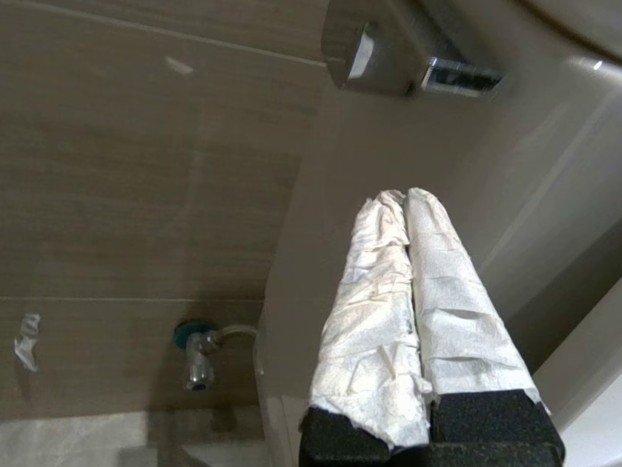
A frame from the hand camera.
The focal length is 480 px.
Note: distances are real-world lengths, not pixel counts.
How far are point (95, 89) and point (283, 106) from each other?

13.8 centimetres.

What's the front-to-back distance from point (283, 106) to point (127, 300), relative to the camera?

14.1 centimetres.

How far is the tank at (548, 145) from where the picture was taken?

12.9 centimetres.

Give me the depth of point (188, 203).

44.9 centimetres.

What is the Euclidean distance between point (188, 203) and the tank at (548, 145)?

36.6 centimetres.

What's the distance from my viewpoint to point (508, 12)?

12.7 centimetres.

